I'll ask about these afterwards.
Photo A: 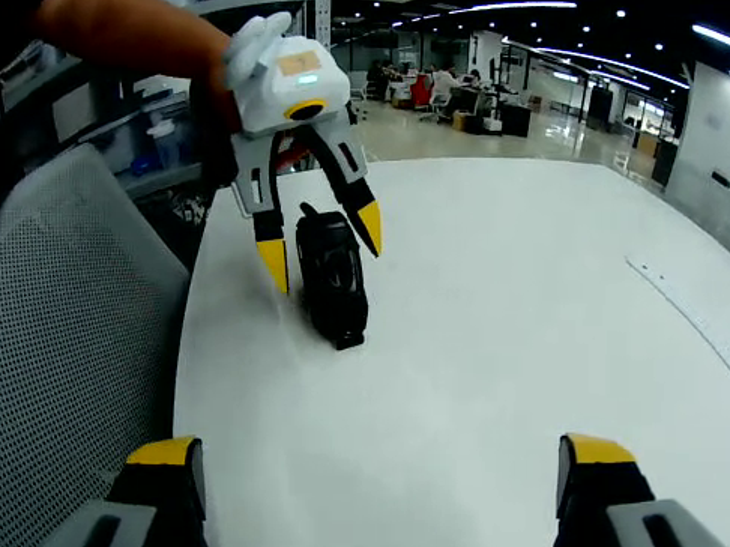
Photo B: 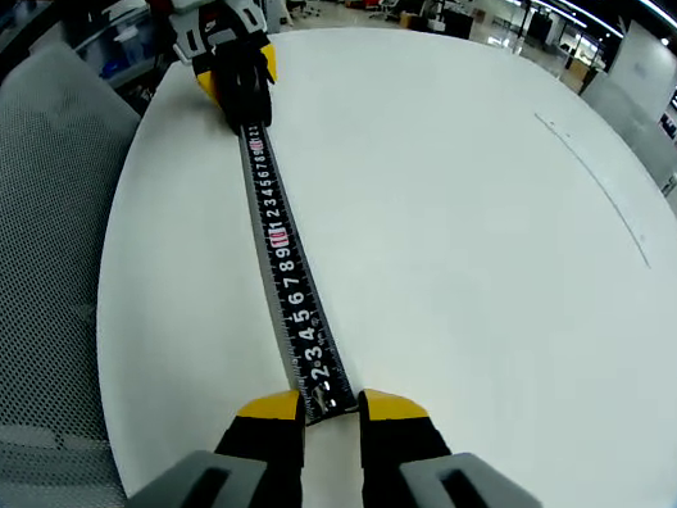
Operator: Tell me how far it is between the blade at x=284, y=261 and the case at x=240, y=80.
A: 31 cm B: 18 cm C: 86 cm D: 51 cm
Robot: B
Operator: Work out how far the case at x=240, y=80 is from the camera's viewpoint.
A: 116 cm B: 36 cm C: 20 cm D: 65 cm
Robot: C
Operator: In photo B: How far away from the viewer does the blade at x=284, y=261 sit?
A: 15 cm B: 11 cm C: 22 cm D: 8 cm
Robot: A
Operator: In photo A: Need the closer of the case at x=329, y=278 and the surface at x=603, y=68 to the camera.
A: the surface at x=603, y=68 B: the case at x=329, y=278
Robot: B
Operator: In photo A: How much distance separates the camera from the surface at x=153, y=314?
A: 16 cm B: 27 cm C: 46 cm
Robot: B
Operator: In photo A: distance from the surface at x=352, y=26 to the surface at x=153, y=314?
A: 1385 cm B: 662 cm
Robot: B
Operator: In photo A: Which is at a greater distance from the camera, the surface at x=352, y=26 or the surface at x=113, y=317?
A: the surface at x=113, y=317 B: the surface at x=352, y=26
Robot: B
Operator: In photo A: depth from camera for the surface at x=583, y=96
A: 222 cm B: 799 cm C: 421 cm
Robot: C
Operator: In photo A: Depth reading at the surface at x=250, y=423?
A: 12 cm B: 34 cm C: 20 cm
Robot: C
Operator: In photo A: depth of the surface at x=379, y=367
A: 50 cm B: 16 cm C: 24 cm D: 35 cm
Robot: C
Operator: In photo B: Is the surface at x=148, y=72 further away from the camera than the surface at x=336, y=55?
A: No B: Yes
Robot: B
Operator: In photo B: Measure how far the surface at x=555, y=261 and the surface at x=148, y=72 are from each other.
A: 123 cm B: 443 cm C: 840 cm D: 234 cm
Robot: A
